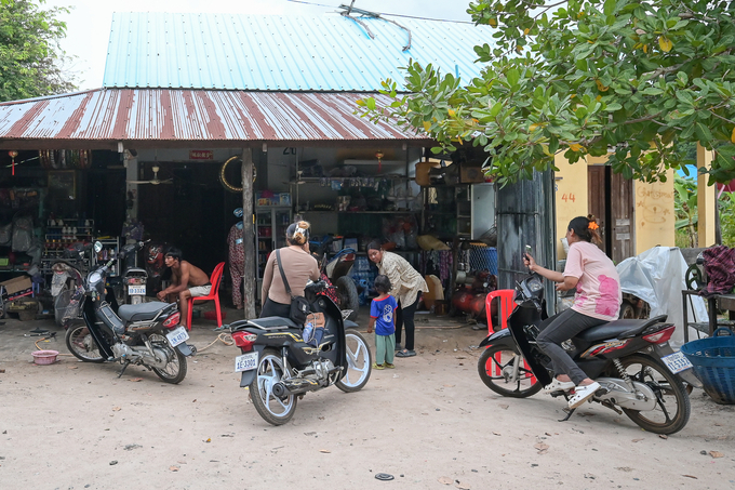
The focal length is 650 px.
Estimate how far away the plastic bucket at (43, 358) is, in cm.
703.1
